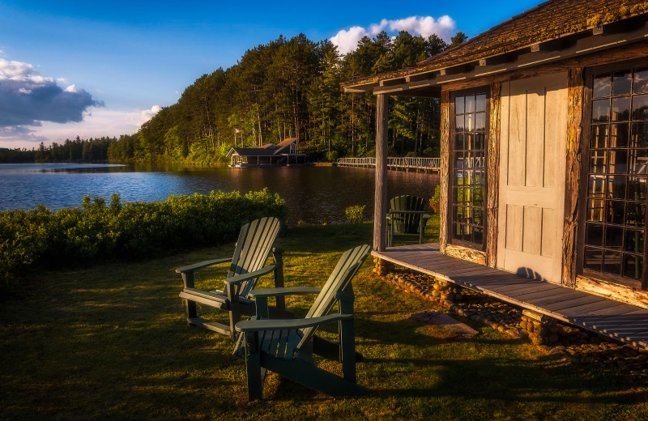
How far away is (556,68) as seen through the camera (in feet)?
16.1

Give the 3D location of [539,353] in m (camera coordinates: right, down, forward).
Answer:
(1.99, 1.33, 4.10)

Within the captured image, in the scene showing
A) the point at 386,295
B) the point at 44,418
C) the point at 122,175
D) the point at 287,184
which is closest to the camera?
the point at 44,418

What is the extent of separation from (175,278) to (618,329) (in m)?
5.83

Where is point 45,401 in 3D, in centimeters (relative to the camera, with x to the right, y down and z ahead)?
(-211, 144, 335)

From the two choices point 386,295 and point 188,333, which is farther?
point 386,295

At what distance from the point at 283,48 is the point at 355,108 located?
18.6 meters

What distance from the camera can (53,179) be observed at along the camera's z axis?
5409 cm

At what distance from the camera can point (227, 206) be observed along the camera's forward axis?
10.1m

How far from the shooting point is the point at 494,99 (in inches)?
228

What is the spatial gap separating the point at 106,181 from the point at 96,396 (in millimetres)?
51472

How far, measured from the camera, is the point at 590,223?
4.66 m

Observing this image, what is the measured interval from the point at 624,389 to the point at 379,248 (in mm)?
3990

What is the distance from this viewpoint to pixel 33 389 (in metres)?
3.54

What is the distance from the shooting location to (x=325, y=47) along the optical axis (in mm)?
70938

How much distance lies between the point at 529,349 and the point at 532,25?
12.2ft

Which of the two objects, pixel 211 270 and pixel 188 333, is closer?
pixel 188 333

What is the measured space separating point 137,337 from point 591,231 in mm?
4901

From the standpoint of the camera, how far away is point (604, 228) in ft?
14.8

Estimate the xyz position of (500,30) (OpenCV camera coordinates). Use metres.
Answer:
(2.50, -2.55, 6.25)

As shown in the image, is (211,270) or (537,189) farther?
(211,270)

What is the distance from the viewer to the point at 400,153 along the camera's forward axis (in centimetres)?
5766

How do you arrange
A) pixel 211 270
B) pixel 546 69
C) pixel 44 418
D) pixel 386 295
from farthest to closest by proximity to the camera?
pixel 211 270 > pixel 386 295 > pixel 546 69 > pixel 44 418
